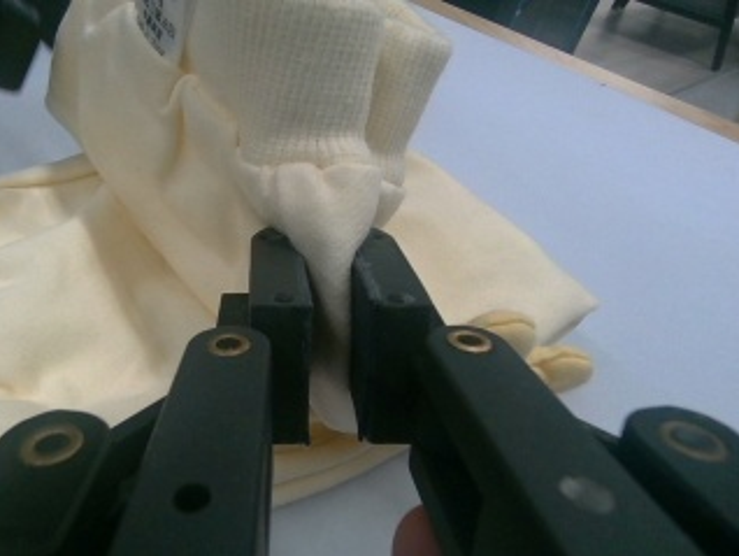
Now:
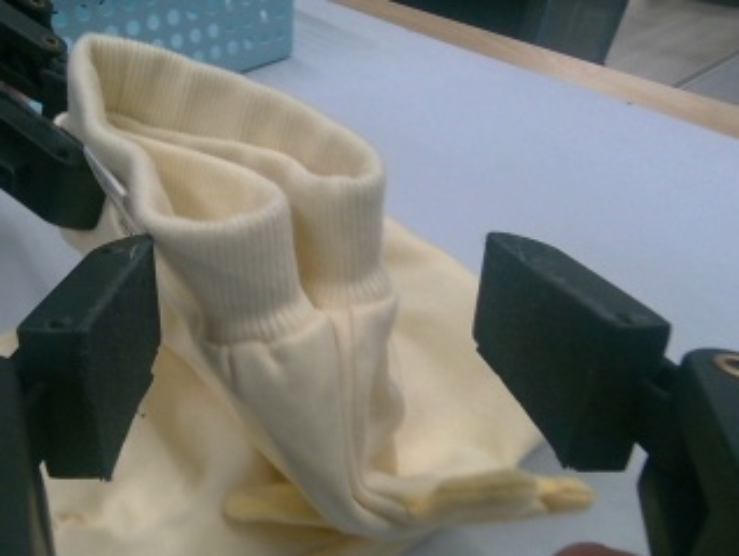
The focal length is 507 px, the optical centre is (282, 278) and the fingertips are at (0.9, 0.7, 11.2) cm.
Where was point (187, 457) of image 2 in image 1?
[146, 336]
